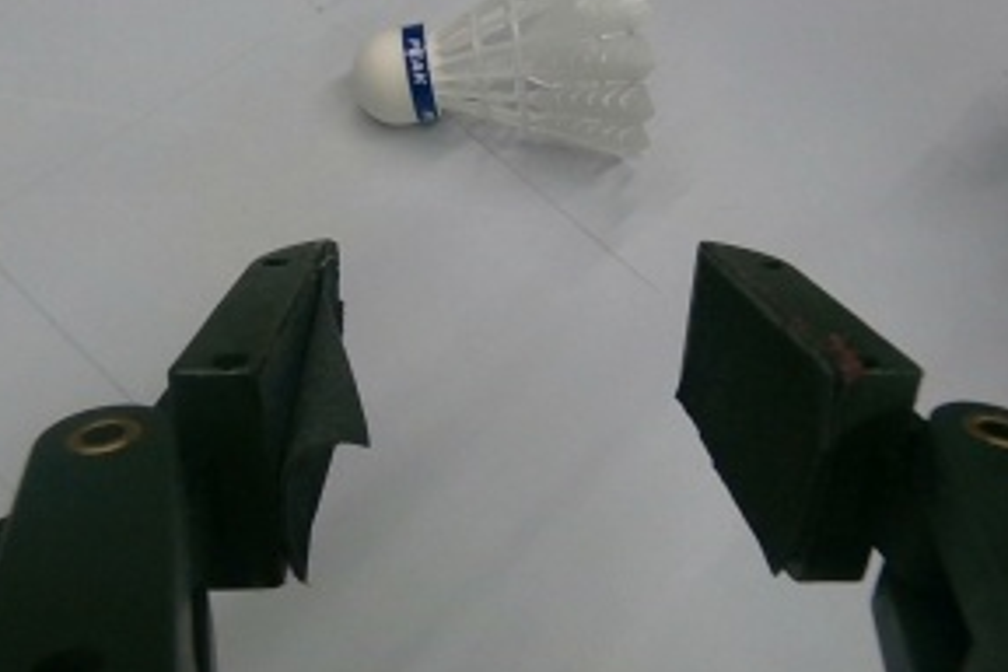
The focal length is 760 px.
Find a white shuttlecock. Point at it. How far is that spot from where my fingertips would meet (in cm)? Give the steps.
Where the fingertips would meet: pixel (514, 318), depth ≈ 10.8 cm
White shuttlecock: pixel (537, 61), depth ≈ 19.2 cm
Ahead = object depth - fingertip depth = 19.2 - 10.8 = 8.4 cm
Right of the fingertips ≈ 1.0 cm
Down from the fingertips ≈ -6.9 cm
Straight-line distance = √(ahead² + right² + down²) = √(8.4² + 1.0² + (-6.9)²) = 10.9 cm
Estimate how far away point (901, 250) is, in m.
0.235
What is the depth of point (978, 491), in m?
0.067
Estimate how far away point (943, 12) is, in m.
0.285
